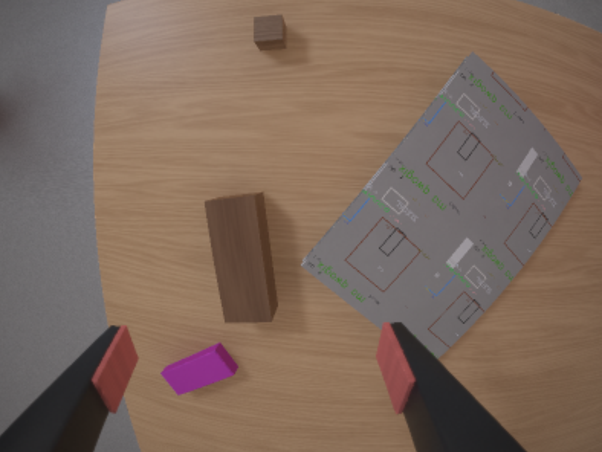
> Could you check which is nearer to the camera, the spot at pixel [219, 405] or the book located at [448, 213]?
The book located at [448, 213]
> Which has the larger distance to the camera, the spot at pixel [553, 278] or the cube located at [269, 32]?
The spot at pixel [553, 278]
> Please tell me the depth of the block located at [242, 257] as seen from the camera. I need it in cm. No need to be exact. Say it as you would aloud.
Twenty-three centimetres
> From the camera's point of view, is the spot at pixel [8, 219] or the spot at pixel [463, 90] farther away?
The spot at pixel [8, 219]
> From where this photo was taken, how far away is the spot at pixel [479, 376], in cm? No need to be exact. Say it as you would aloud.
Twenty-six centimetres
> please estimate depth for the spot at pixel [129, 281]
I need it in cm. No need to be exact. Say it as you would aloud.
Twenty-seven centimetres
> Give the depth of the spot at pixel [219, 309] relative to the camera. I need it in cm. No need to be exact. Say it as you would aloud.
Twenty-seven centimetres
